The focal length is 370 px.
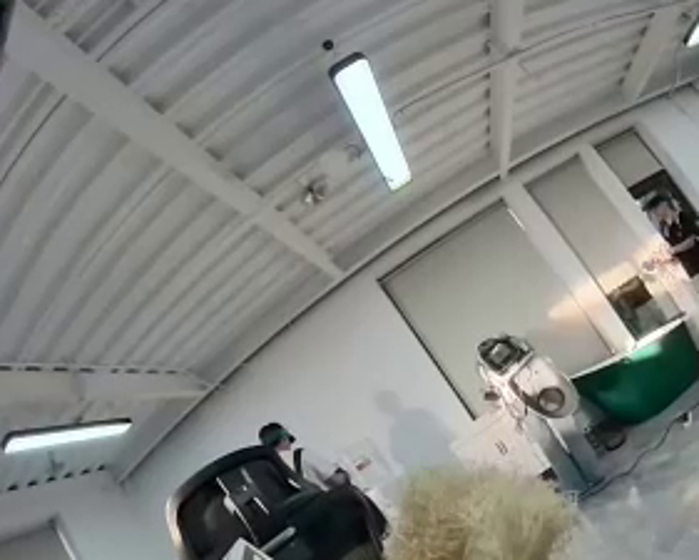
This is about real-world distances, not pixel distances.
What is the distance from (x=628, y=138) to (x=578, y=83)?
3.634 feet

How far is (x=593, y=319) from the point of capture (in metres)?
3.136

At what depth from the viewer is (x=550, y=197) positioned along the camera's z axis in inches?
145.72

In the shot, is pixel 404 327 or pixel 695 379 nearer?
pixel 695 379

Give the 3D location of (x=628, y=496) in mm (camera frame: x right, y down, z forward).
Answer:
(1446, 1126, 1393)

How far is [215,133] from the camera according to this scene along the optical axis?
7.323 feet

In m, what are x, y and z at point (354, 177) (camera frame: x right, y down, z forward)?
(0.020, -0.801, 3.183)

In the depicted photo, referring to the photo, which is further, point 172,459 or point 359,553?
point 172,459

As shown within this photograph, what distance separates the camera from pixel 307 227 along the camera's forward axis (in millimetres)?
3399

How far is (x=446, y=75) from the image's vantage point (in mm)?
2640

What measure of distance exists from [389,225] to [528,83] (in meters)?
1.805

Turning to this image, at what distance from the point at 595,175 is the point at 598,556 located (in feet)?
12.492

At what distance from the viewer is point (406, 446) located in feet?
11.152

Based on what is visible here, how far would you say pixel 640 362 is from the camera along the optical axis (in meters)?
2.236

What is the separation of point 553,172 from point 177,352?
13.653 feet

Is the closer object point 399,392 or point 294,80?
point 294,80

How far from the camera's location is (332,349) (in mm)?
3939
